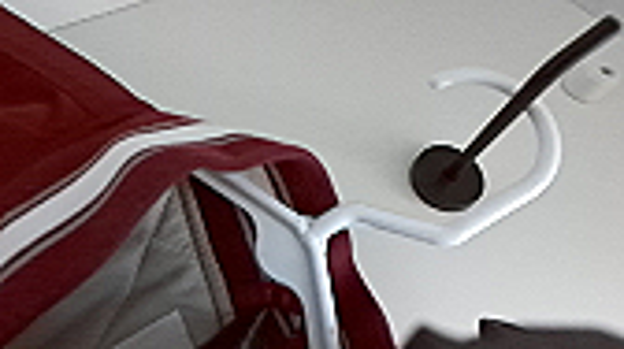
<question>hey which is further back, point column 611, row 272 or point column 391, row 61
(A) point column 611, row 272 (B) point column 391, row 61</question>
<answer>(B)</answer>
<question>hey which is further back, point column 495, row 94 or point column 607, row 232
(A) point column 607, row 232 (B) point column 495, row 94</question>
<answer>(B)</answer>
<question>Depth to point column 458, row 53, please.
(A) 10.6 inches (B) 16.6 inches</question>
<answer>(A)</answer>
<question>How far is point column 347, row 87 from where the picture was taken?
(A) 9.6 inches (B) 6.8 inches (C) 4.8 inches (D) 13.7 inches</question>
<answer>(A)</answer>
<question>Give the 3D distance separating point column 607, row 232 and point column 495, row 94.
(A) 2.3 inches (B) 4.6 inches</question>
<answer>(B)</answer>
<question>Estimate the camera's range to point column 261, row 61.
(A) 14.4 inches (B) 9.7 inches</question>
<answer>(B)</answer>
